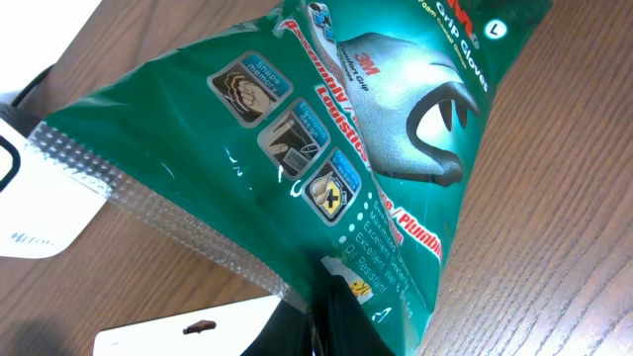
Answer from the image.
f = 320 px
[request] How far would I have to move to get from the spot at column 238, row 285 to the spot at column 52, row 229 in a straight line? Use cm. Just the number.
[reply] 16.6
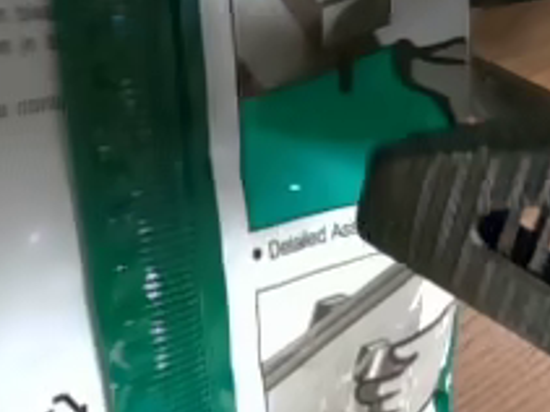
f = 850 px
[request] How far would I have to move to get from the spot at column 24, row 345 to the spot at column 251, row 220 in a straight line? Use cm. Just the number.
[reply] 4.0
